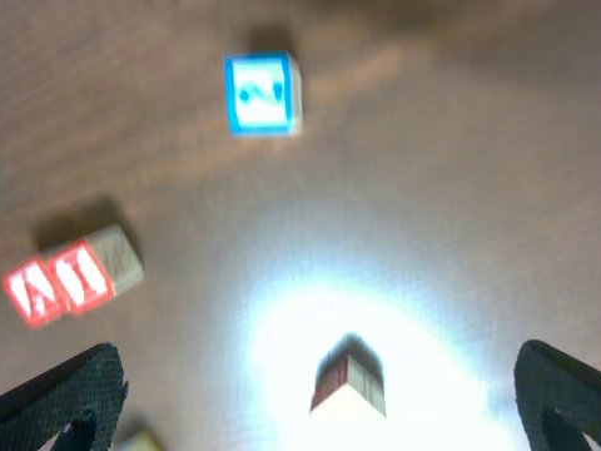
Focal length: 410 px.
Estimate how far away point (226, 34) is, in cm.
20.6
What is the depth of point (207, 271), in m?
0.235
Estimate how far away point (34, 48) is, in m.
0.220
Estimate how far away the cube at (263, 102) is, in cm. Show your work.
Actual span ≈ 3.4 cm
Opposite edges: (261, 54), (265, 134)
Span in pixels = √((265 - 261)² + (134 - 54)²) = 80 px
Distance = focal length × actual span / span in pixels = 410 × 3.4 / 80 = 17.4 cm
